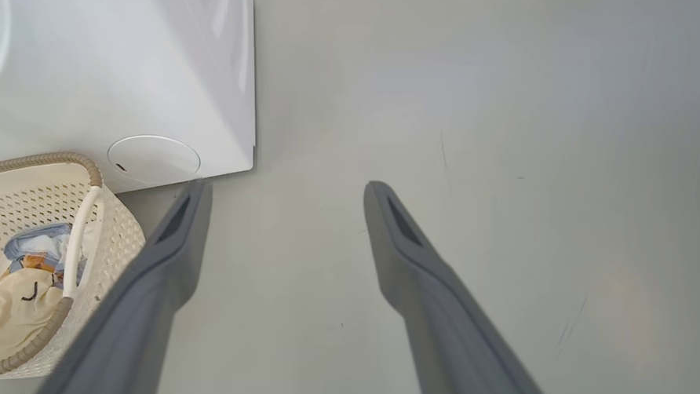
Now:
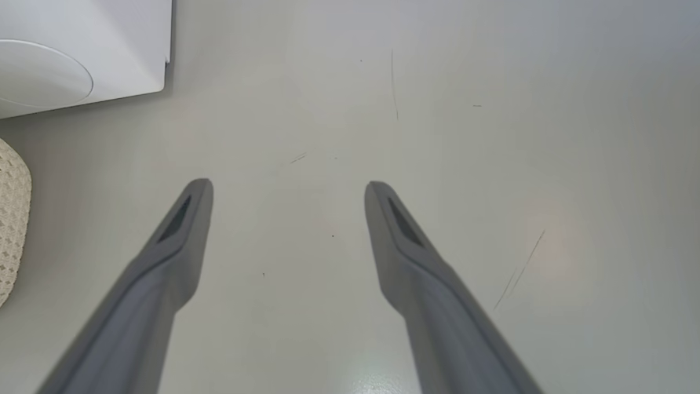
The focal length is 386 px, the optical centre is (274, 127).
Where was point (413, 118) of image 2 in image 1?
[469, 193]
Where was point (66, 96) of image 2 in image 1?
[178, 175]
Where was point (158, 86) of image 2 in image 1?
[249, 165]
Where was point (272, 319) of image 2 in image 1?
[353, 370]
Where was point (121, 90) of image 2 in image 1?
[220, 169]
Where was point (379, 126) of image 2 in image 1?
[439, 200]
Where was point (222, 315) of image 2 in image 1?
[309, 365]
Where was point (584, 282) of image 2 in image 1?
[637, 344]
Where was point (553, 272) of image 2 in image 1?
[607, 335]
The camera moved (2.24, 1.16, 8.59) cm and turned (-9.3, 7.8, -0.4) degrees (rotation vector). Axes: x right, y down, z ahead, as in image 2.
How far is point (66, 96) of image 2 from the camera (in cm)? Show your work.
Match in image 1: (178, 175)
Lens distortion: small
Without the rotation = (178, 175) rotated by (9.3, -7.8, 0.4) degrees = (121, 112)
Shift in x = 121 - 66 = 55 px
Pixels from centre = 121 - 274 = -153 px
Depth = (focal length * move right - pixels from centre * move ahead) / shift = (386 * 2.24 - (-153) * 8.59) / 55 = (864.64 - (-1314.27)) / 55 = 2178.91 / 55 = 39.6 cm
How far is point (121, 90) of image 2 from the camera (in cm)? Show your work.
Match in image 1: (220, 169)
Lens distortion: small
Without the rotation = (220, 169) rotated by (9.3, -7.8, 0.4) degrees = (165, 106)
Shift in x = 165 - 121 = 44 px
Pixels from centre = 165 - 274 = -109 px
Depth = (focal length * move right - pixels from centre * move ahead) / shift = (386 * 2.24 - (-109) * 8.59) / 44 = (864.64 - (-936.31)) / 44 = 1800.95 / 44 = 40.9 cm
